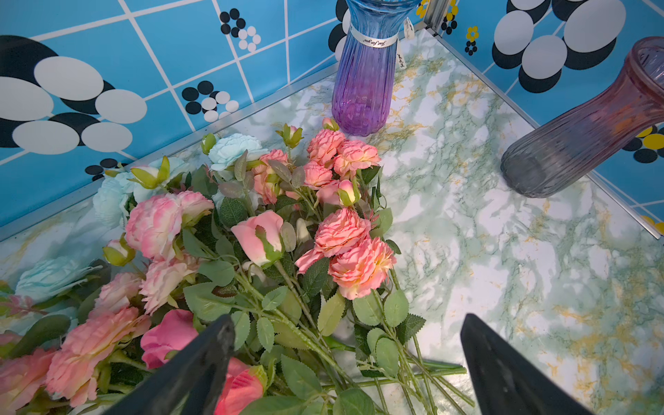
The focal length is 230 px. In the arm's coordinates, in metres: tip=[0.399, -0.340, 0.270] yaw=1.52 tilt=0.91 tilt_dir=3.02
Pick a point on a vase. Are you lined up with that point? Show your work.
Vase: at (365, 75)
Spot straight below the gripper: (328, 316)
Offset right in the picture ~ 0.044 m
Offset up in the picture ~ 0.289 m
Picture right, in the arm's axes = (cos(yaw), sin(yaw)) = (cos(1.52), sin(1.52)) = (0.051, 0.999)
Picture up, in the arm's axes = (-sin(yaw), cos(yaw)) = (-0.999, 0.051)
Move = offset right * picture right + offset up * picture up = 0.044 * (0.051, 0.999) + 0.289 * (-0.999, 0.051) = (-0.286, 0.059) m
New position = tip + move = (0.399, -0.340) + (-0.286, 0.059) = (0.113, -0.281) m
Distance to move = sqrt((-0.286)**2 + 0.059**2) = 0.292 m
Lined up (within 0.02 m)? 0.292 >= 0.02, so no
